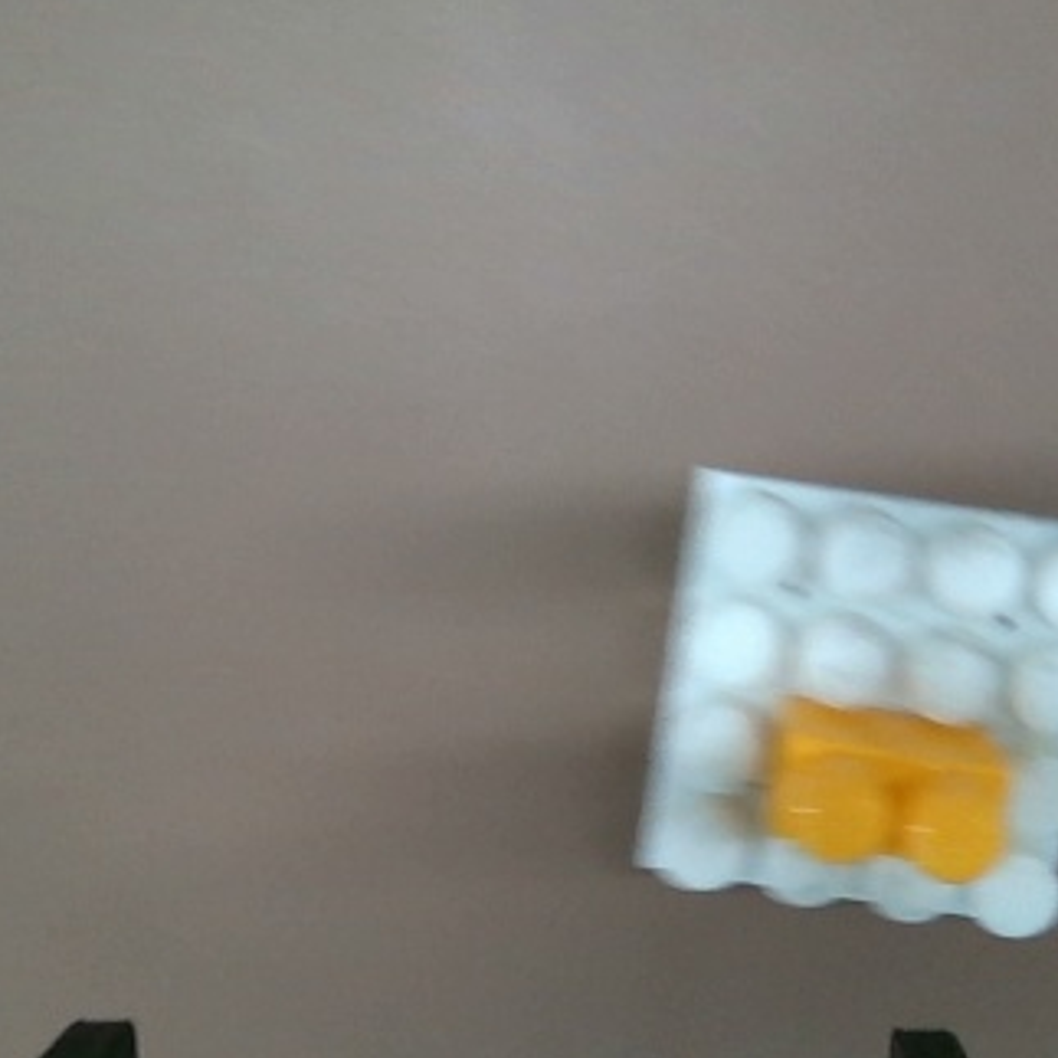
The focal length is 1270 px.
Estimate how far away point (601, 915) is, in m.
0.410
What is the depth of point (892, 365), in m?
0.369
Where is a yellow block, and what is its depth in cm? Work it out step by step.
Pixel: (869, 781)
Edge pixels: (769, 771), (1002, 810)
Size in the image = √((1002 − 769)² + (810 − 771)²) = 236 px
Real size ≈ 6.3 cm
Depth = focal length × real size ÷ size in the image = 1270 × 6.3 ÷ 236 = 33.9 cm
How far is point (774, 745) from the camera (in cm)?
37.5
